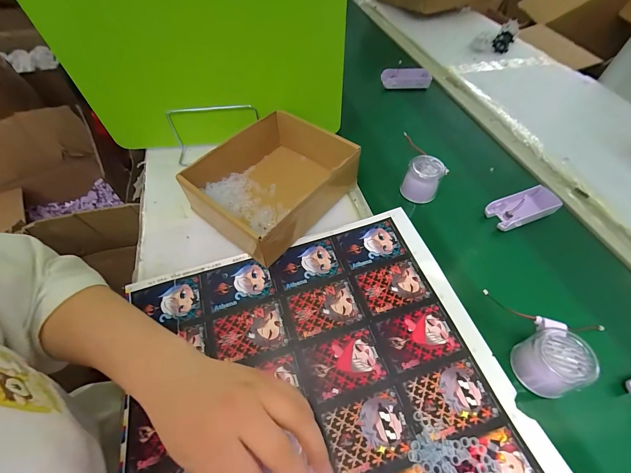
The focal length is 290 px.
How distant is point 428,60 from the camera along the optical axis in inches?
45.18

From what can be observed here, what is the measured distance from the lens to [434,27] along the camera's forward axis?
1035 mm

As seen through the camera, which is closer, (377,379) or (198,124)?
(377,379)

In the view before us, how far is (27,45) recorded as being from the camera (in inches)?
48.77

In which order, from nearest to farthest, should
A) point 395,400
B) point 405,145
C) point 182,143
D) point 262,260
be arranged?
point 395,400 < point 262,260 < point 182,143 < point 405,145

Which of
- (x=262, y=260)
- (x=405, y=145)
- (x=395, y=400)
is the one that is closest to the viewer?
(x=395, y=400)

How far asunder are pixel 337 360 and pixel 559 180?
493mm

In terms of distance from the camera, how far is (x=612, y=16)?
39.57 inches

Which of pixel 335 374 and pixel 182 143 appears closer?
pixel 335 374

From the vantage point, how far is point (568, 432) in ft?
1.059

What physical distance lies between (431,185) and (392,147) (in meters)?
0.189

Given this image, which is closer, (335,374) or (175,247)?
(335,374)

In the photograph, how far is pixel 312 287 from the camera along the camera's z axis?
0.378m

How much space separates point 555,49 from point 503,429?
1.354 metres

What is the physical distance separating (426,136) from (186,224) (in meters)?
0.501

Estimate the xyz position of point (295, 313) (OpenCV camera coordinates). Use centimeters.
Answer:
(-2.4, 9.4, 35.8)

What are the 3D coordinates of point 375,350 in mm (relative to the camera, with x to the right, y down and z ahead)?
(68, 129, 332)

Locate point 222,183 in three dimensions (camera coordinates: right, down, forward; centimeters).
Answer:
(-14.8, -8.5, 46.6)

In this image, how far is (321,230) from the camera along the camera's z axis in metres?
0.433

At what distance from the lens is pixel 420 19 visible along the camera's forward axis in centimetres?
100.1

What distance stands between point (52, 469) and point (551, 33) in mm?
1541

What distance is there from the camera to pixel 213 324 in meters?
0.351

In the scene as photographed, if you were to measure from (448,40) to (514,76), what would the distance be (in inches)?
18.27
